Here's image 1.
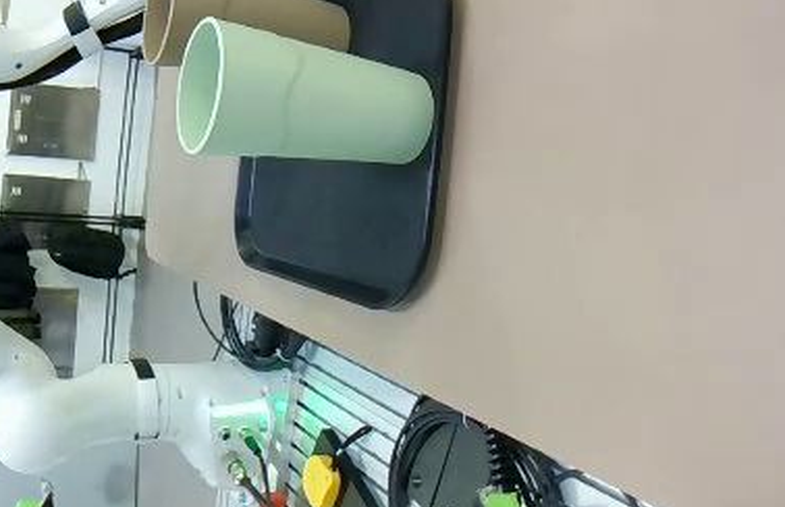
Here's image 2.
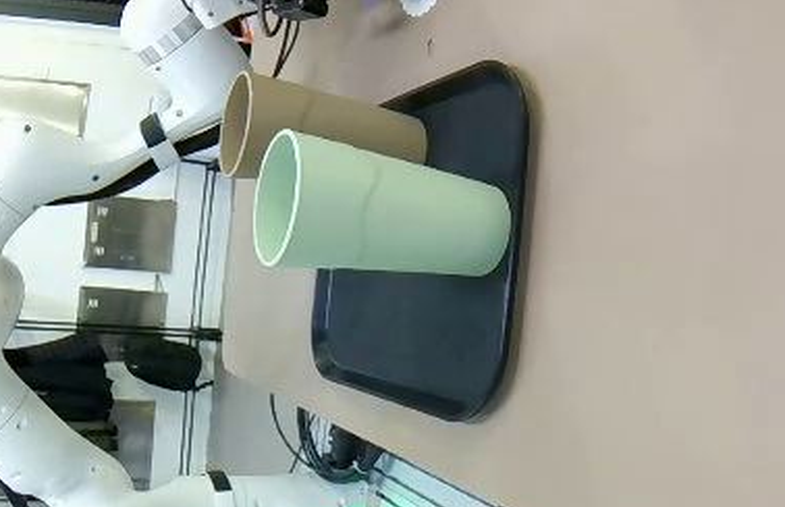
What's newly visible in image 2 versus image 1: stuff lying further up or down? up
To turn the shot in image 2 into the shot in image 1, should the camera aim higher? no
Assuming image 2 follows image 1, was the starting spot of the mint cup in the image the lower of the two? no
